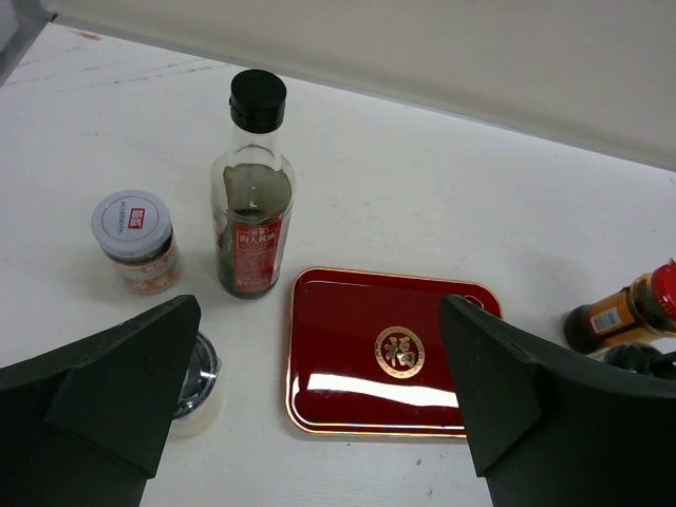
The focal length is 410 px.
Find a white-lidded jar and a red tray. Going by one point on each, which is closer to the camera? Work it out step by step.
White-lidded jar: pixel (132, 229), depth ≈ 34.1 cm
Red tray: pixel (367, 374), depth ≈ 41.9 cm
Comparison: 34.1 < 41.9
Closer: white-lidded jar
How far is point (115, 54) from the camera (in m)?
0.553
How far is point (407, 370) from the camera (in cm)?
43.0
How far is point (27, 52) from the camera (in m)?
0.525
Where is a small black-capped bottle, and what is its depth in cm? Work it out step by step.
Pixel: (251, 176)
Edge pixels: (211, 184), (294, 184)
Apparent size = 294 - 211 = 83 px
True size ≈ 5.9 cm
Distance = focal length · true size / apparent size = 410 · 5.9 / 83 = 29.1 cm
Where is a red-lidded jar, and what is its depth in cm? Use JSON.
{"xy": [639, 314], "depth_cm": 39.8}
